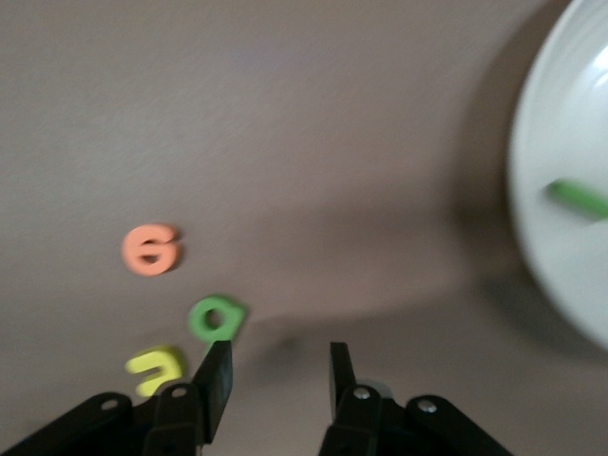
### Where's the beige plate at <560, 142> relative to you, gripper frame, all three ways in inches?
right 5.2 inches, up 3.9 inches, forward 0.7 inches

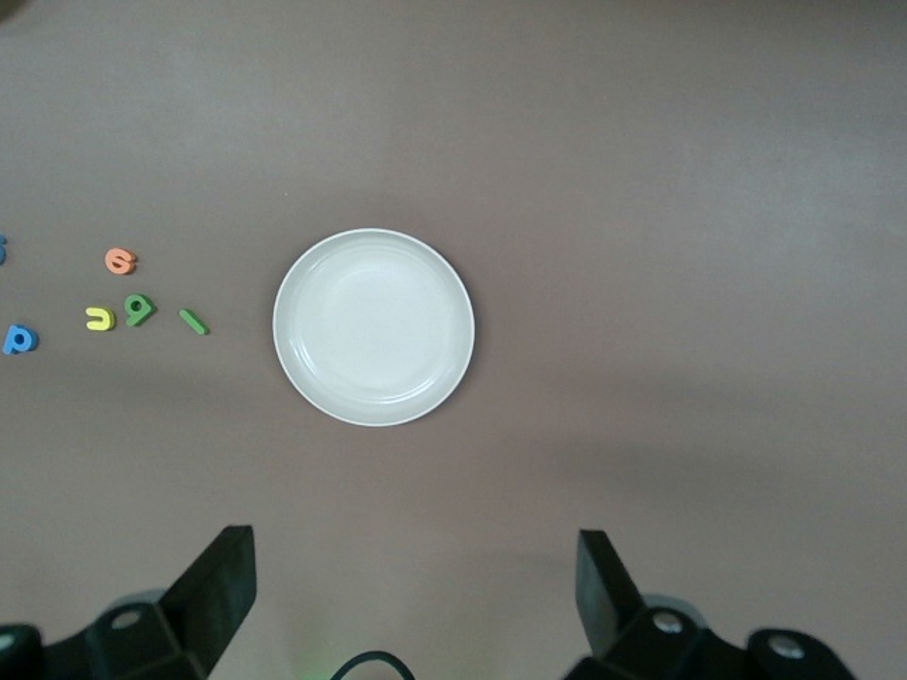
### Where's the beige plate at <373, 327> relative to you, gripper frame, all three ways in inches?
left 2.8 inches, up 1.1 inches, forward 16.1 inches

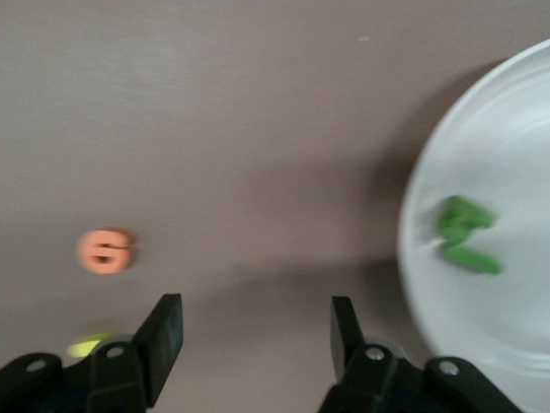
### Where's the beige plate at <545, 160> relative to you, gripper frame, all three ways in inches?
right 6.0 inches, up 2.4 inches, forward 2.0 inches

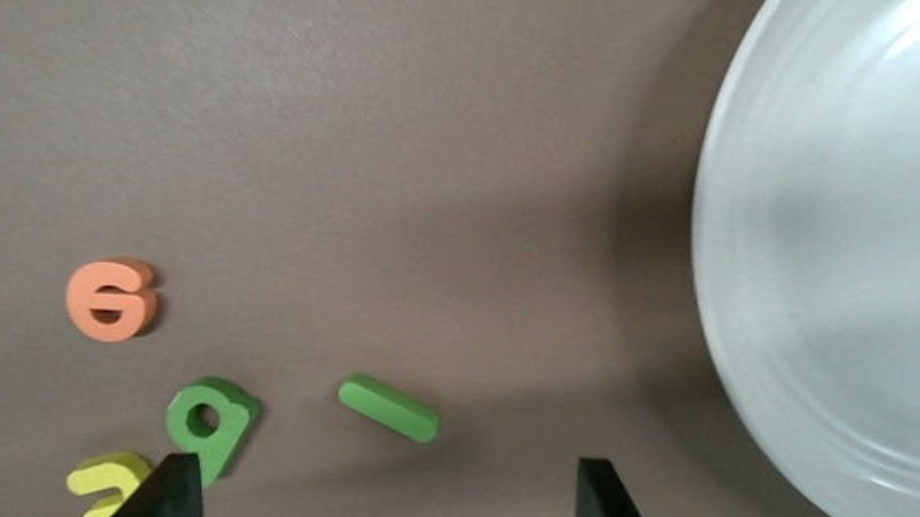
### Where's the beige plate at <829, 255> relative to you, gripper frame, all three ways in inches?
right 4.8 inches, up 2.1 inches, forward 0.9 inches

